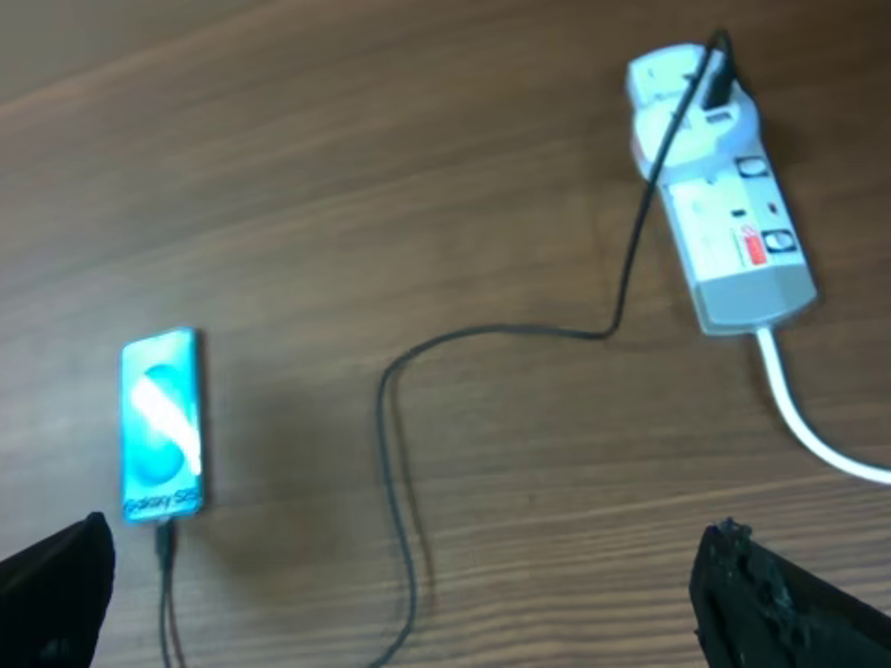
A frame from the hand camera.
- tool tip to the phone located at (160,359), distance please
a. 82.7 cm b. 156.4 cm c. 43.7 cm
- c. 43.7 cm
